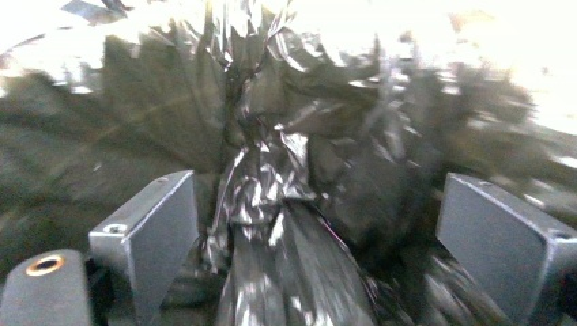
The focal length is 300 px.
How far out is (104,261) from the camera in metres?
0.062

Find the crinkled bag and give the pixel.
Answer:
(266, 189)
